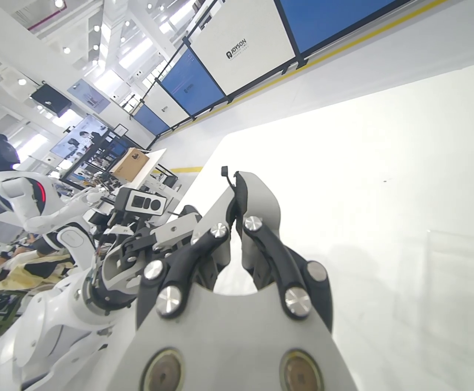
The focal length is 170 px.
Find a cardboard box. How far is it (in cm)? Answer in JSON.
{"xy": [126, 170], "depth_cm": 147.6}
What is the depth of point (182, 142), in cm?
358.2
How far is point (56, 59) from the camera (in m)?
3.337
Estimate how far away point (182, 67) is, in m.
2.875
